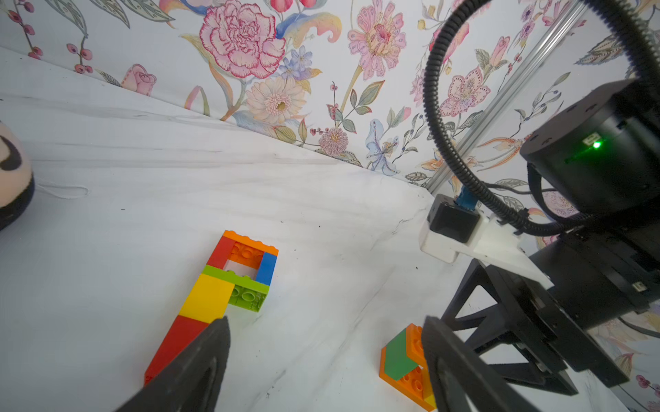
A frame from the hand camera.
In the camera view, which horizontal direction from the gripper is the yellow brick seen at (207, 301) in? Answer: left
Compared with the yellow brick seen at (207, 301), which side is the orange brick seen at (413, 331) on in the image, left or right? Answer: right
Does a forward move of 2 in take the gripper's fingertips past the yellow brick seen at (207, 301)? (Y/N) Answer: N
